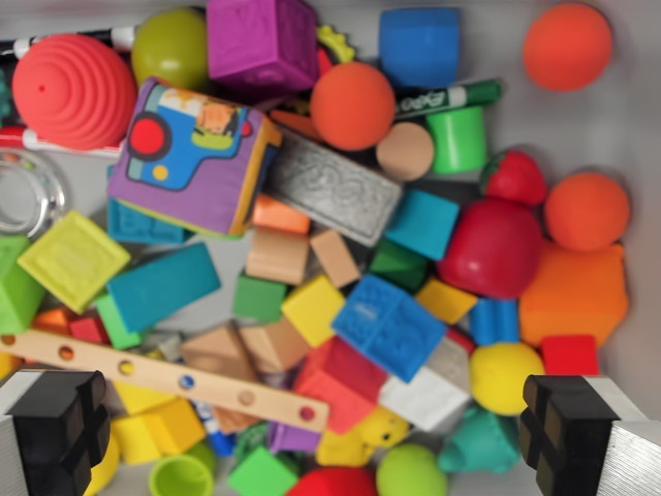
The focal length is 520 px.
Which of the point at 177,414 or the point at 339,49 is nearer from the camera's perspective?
the point at 339,49

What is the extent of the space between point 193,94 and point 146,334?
0.711 ft

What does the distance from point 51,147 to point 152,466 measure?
0.949 ft

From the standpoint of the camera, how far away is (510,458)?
1.518ft

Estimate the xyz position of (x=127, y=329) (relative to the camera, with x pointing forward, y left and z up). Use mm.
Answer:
(424, 147, -49)

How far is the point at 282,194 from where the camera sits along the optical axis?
40.0 cm

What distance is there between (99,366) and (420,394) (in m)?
0.24

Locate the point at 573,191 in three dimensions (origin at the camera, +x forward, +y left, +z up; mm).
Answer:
(408, -168, 49)

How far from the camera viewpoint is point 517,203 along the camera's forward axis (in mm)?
416

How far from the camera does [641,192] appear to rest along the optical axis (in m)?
0.41

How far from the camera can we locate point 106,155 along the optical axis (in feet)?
1.41

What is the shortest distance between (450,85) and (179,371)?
29.2 centimetres

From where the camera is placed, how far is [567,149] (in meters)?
0.44

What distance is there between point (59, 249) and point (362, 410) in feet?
0.80

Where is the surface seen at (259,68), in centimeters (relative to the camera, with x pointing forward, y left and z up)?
(35.4, 4.4, 11.7)

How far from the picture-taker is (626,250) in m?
0.44

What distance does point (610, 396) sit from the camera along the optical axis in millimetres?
107

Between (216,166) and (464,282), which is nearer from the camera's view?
(216,166)

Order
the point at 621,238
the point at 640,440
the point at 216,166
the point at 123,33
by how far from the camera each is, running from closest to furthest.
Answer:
the point at 640,440
the point at 216,166
the point at 123,33
the point at 621,238

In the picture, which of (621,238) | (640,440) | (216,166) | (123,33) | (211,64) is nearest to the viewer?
(640,440)

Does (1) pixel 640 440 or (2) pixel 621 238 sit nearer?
(1) pixel 640 440

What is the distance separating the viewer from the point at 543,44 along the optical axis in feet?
1.25

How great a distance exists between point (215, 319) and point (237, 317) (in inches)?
0.71
